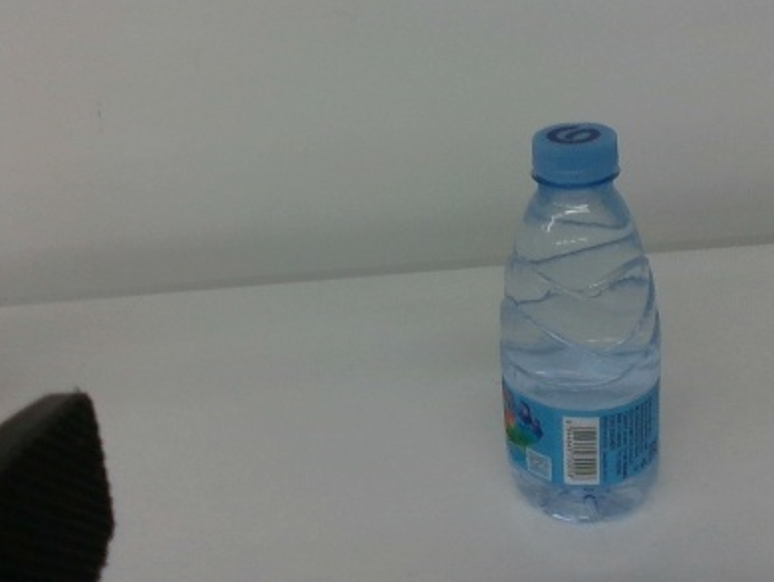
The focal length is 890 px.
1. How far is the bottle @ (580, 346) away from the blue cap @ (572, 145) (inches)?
3.0
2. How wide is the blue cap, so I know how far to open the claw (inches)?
1.2
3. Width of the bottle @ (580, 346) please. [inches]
2.3
